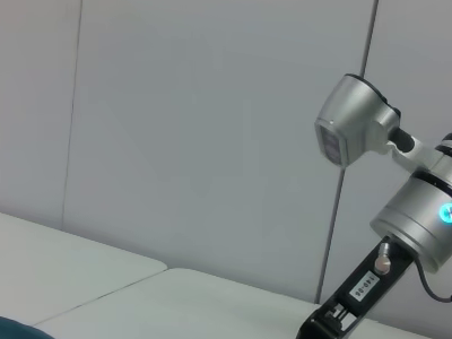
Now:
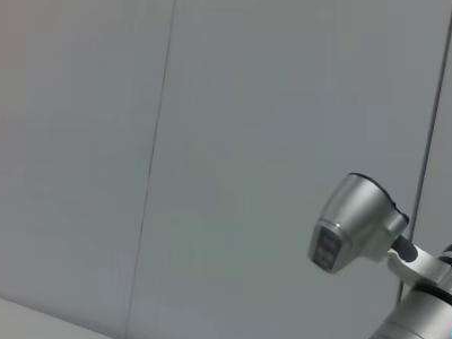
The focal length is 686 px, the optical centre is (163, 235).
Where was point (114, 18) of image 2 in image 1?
out of view
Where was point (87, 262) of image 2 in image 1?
[17, 147]
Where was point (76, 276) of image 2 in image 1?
[5, 162]
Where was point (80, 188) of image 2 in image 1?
[4, 64]
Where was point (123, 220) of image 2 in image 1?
[53, 99]
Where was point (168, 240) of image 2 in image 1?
[103, 119]
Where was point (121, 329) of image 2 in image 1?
[57, 217]
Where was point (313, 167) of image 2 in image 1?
[256, 31]
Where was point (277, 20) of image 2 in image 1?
out of view
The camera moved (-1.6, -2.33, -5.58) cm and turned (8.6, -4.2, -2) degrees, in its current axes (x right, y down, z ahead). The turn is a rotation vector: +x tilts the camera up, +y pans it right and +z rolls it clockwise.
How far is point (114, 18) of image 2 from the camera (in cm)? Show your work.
In image 1: out of view, so can't triangulate
Depth ≈ 100.9 cm
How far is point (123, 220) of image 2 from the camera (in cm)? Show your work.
In image 1: (53, 99)
Lens distortion: small
Without the rotation = (53, 99) rotated by (-8.6, 4.2, 2) degrees = (109, 202)
Disparity in y = 202 - 220 = -18 px
Pixels from centre = 202 - 235 = -33 px
Depth = (focal length * move down - pixels from centre * move ahead) / disparity = (686 * (-2.33) - (-33) * (-5.58)) / (-18) = (-1598.38 - 184.14) / (-18) = -1782.52 / (-18) = 99.0 cm
